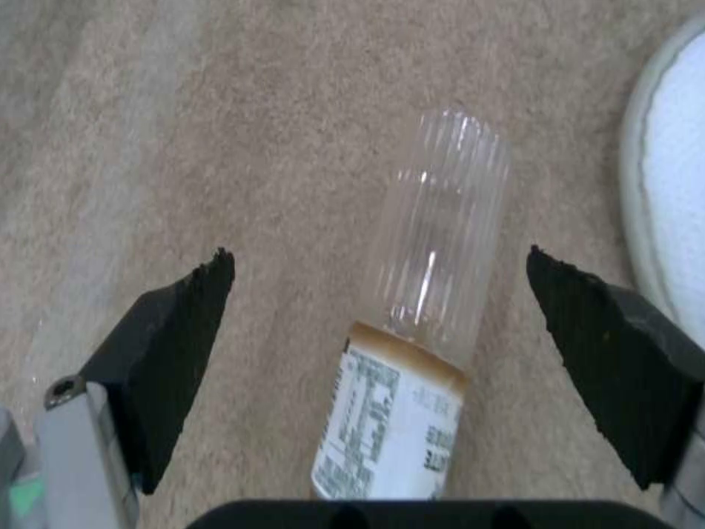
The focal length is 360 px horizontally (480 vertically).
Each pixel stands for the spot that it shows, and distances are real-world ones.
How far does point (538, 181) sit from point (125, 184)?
260 millimetres

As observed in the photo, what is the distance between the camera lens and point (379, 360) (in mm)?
134

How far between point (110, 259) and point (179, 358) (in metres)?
0.189

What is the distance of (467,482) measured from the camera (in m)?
0.166

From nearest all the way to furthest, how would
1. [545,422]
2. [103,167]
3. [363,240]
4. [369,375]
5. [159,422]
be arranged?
[159,422], [369,375], [545,422], [363,240], [103,167]

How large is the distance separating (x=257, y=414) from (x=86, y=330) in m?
0.127

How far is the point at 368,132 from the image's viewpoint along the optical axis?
214mm

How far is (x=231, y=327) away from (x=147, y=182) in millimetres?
103

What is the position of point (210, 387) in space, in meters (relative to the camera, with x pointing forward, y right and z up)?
(0.203, -0.080, -0.052)

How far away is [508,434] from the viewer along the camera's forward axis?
0.166m

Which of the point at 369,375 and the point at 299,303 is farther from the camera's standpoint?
the point at 299,303

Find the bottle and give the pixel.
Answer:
[419, 333]

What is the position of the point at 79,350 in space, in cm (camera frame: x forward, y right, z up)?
(22.7, -17.2, -4.1)

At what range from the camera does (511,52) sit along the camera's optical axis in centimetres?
20.5

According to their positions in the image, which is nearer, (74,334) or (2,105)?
(74,334)

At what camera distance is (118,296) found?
0.229 metres

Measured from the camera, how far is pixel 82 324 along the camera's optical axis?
0.230 m

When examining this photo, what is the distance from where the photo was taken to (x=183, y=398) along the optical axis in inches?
3.53
